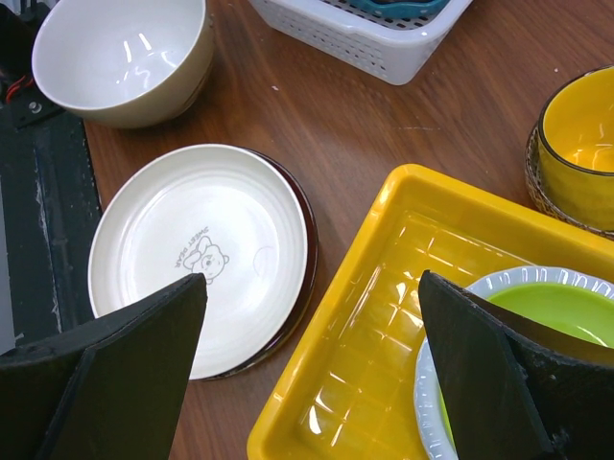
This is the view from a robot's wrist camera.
Prompt: Out of the yellow mug and the plastic bin at x=374, y=38, which is farther from where the gripper's fingertips are?
[A] the yellow mug
[B] the plastic bin
Response: A

Prompt: Farther from the gripper's fingertips: the dark red-rimmed bowl at x=312, y=251 or the yellow tray at x=384, y=287?
[A] the yellow tray
[B] the dark red-rimmed bowl
Response: A

Prompt: Would you say the large cream bowl at x=120, y=57 or the lime-green plate at x=547, y=316 is farther from the gripper's fingertips?
[A] the lime-green plate
[B] the large cream bowl
Response: B

